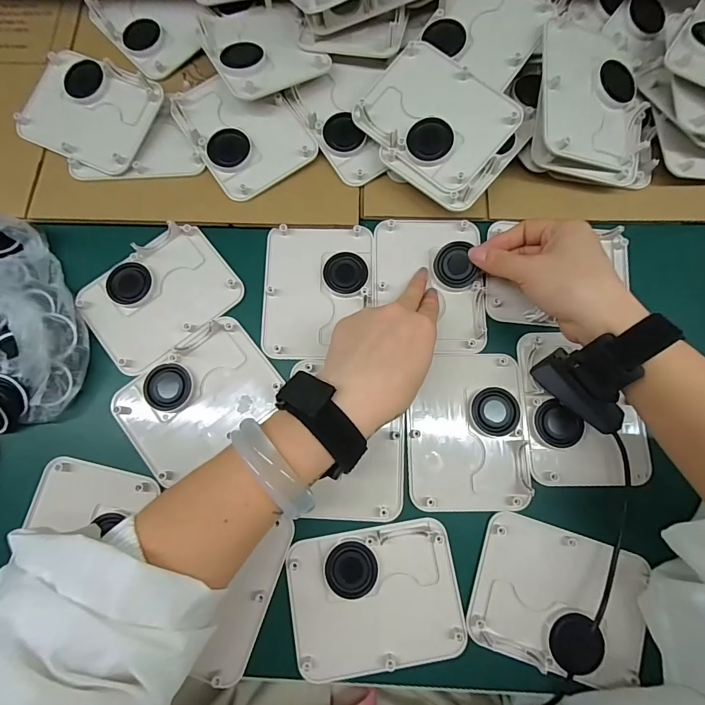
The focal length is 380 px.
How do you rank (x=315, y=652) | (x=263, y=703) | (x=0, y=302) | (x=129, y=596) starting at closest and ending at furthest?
(x=129, y=596) < (x=315, y=652) < (x=0, y=302) < (x=263, y=703)

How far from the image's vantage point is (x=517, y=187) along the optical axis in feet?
1.196

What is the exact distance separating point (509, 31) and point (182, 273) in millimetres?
365

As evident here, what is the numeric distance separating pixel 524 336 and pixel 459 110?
205mm

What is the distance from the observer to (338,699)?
36.2cm

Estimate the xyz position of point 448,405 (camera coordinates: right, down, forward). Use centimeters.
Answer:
(8.1, 4.4, 32.2)

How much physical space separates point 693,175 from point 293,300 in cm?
37.1

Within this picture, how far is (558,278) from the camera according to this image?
264 mm

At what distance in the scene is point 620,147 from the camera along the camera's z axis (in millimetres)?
342

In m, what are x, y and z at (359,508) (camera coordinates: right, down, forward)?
(0.006, 0.124, 0.304)

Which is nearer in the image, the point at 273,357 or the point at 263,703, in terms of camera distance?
the point at 273,357

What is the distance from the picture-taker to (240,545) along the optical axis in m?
0.206

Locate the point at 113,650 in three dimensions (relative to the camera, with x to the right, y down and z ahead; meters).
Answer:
(-0.108, 0.134, 0.173)

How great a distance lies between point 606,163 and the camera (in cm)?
33.4

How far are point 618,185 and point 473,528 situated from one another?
1.056ft

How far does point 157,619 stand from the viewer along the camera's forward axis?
182 millimetres

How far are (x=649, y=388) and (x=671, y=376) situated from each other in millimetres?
14

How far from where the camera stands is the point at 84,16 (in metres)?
0.403

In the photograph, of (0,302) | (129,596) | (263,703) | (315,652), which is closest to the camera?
(129,596)

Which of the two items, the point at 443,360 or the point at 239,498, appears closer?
the point at 239,498

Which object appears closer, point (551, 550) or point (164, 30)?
point (551, 550)

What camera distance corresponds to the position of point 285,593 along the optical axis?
0.961 feet

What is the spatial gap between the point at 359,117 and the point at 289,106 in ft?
0.237
